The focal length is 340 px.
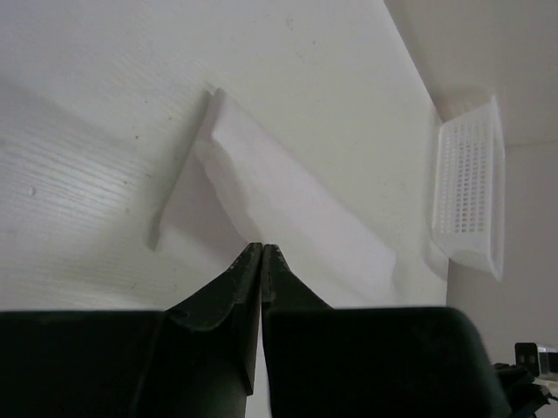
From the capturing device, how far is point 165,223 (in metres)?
0.224

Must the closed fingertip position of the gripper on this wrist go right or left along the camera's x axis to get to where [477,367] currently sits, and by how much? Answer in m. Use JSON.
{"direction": "right", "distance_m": 0.024}

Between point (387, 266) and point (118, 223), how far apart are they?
40.8 centimetres

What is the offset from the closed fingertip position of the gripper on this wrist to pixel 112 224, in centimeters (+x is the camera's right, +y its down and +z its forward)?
(-8.9, -1.1, 4.8)

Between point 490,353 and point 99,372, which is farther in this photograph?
point 490,353

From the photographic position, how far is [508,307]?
2.438 feet

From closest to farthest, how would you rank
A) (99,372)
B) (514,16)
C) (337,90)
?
(99,372)
(337,90)
(514,16)

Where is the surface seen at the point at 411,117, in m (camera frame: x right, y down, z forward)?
(0.246, -0.171, 0.601)

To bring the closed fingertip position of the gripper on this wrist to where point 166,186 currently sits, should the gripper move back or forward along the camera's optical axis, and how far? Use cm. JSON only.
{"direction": "forward", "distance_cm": 7.6}

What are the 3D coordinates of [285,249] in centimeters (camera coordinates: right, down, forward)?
(1.2, 3.3, 31.2)

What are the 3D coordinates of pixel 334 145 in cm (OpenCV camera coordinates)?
(7.1, -7.9, 39.3)

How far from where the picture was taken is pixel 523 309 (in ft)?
2.386

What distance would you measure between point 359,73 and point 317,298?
1.409 feet

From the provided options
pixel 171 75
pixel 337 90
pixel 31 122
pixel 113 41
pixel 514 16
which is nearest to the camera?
pixel 31 122

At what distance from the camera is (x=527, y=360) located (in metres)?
0.424

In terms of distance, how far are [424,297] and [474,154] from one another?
29.7 centimetres

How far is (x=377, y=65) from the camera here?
0.494 metres

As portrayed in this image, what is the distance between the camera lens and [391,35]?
53.5cm

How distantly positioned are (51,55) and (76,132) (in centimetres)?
4.0

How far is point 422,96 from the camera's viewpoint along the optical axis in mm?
653

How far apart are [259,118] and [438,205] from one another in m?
0.529

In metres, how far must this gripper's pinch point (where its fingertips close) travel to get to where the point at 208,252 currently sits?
0.111

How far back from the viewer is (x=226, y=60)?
0.874 feet

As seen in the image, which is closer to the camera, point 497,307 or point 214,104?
point 214,104

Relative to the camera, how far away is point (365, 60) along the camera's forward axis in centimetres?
46.2

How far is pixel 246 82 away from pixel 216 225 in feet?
0.407

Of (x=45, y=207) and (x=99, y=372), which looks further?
(x=45, y=207)
